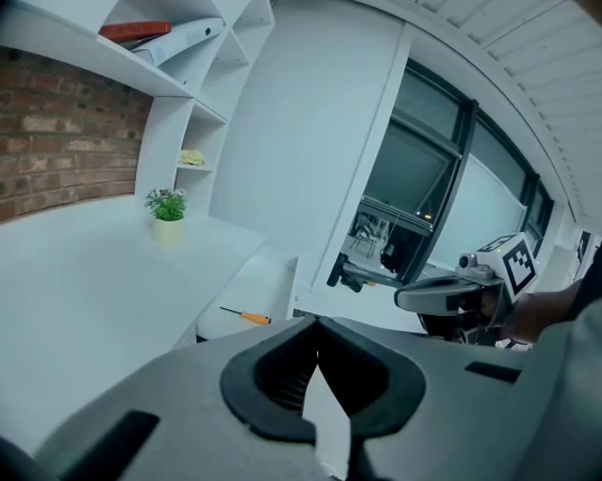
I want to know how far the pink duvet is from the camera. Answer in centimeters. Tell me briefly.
I can't see the pink duvet here.
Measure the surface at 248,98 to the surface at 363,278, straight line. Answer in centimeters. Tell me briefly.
Close to 175.3cm.
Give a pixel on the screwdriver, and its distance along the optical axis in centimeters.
248,315, 51.6cm
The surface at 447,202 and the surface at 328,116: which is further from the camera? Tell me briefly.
Looks like the surface at 447,202.
